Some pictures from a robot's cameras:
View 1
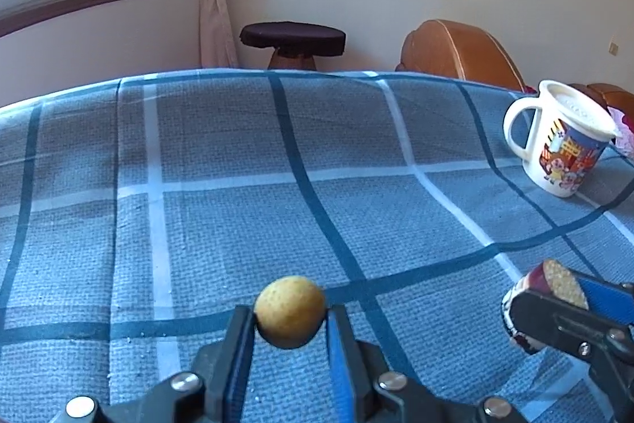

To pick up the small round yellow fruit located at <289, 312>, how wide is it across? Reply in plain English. roughly 0.9 in
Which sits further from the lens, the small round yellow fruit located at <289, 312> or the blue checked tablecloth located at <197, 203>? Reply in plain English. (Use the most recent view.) The farther one is the blue checked tablecloth.
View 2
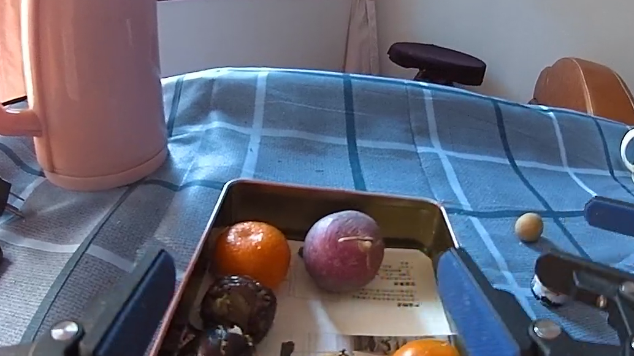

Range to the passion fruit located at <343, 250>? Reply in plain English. Maybe 8.0 in.
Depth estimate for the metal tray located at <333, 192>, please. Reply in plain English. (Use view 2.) Estimated at 9.9 in.
